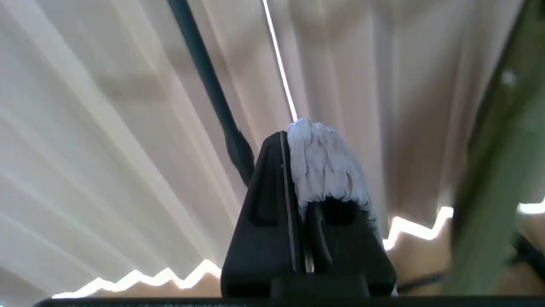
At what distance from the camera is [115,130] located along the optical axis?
0.685 meters

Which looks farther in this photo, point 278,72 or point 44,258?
point 44,258

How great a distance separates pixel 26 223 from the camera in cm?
86.4

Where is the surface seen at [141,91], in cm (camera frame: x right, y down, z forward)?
(-29.0, -13.8, 62.5)

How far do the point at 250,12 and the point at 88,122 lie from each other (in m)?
0.466

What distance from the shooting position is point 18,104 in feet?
1.998

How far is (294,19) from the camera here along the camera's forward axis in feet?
1.816

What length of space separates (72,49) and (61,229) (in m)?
0.655

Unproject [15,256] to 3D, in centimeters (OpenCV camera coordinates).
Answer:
(-89.5, 36.4, 96.9)

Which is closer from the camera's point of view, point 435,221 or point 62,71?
point 62,71

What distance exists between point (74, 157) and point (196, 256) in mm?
577

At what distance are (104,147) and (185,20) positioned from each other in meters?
0.566

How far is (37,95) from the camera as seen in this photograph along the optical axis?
1.989ft

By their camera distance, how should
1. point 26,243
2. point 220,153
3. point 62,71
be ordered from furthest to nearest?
point 26,243 > point 220,153 > point 62,71

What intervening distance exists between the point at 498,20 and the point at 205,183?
80.2cm

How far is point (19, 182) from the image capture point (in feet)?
2.470

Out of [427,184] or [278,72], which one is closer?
[278,72]

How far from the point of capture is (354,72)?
2.126 feet

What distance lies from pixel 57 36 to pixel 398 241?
117.3 centimetres

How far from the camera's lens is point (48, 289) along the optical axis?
3.746 feet

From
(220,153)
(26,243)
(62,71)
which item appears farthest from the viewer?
(26,243)

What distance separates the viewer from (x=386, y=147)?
802mm

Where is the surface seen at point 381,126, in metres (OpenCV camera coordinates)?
(0.300, -0.072, 0.753)
